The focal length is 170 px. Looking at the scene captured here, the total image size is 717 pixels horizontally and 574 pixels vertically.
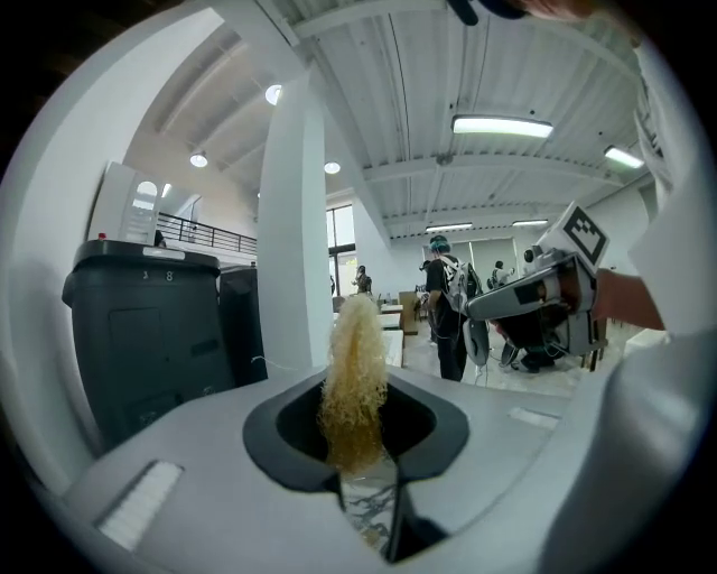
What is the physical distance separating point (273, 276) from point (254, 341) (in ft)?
1.436

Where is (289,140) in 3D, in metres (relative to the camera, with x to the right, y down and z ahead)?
(-0.297, -0.660, 0.612)

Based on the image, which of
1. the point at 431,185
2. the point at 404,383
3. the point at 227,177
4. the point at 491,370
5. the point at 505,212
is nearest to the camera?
the point at 404,383

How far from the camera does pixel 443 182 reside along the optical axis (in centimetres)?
246.9

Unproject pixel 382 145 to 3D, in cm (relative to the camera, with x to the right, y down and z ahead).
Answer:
(34.9, -171.8, 173.2)

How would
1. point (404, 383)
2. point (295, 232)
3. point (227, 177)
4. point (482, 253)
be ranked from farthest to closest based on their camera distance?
point (482, 253) → point (227, 177) → point (295, 232) → point (404, 383)

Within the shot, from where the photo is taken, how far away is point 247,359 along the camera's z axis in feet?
2.568

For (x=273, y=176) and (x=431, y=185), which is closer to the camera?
(x=273, y=176)

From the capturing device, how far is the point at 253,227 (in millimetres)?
5561

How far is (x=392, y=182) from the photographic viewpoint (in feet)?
8.114

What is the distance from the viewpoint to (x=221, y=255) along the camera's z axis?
4.401 metres

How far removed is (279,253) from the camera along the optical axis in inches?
23.48

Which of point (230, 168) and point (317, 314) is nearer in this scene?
point (317, 314)

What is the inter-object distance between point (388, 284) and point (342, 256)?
1.706 meters

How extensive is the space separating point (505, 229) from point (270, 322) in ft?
20.410

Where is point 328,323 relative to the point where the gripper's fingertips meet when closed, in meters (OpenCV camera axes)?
(-0.113, 0.109, 0.569)

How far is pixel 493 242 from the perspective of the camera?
4.250m

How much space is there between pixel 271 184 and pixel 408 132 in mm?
1860

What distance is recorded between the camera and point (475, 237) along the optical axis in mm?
4412

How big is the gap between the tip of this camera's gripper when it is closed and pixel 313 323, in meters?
0.495

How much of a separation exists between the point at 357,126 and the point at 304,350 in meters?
2.144

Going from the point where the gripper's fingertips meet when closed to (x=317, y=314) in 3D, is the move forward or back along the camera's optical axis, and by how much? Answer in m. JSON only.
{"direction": "forward", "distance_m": 0.498}

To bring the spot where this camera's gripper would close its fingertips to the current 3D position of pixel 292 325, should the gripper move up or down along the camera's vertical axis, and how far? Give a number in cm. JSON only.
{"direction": "down", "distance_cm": 9.5}

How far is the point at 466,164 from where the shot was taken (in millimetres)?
1781

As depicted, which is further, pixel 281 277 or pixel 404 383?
pixel 281 277

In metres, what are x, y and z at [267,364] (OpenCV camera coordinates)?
(-0.363, 0.338, 0.622)

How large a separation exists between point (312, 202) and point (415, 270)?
4.690 metres
